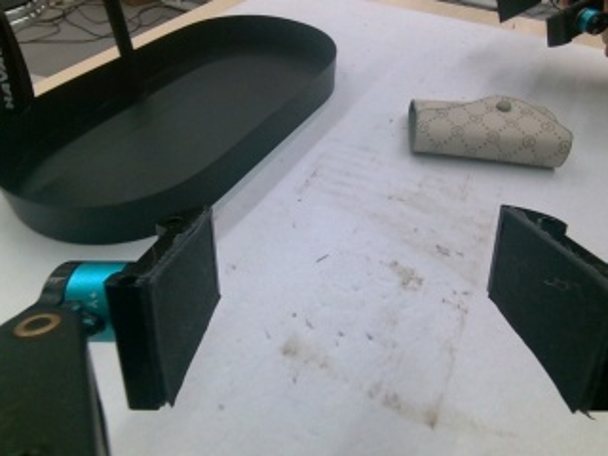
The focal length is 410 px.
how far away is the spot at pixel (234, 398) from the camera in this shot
Roughly 177 millimeters.
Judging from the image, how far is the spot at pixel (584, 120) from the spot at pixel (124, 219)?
~372 millimeters
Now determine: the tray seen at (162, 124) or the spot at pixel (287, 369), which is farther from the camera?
It's the tray seen at (162, 124).
